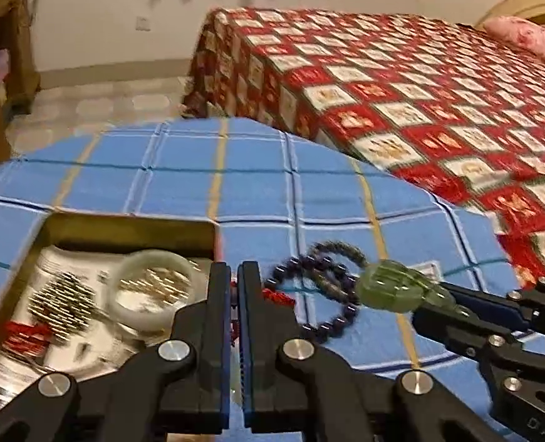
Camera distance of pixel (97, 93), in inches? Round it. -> roughly 76 in
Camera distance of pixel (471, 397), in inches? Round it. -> roughly 9 in
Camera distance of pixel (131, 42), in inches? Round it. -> roughly 77 in
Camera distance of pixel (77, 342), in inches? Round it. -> roughly 9 in
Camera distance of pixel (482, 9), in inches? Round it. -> roughly 80 in
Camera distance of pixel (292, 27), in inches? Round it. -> roughly 42 in
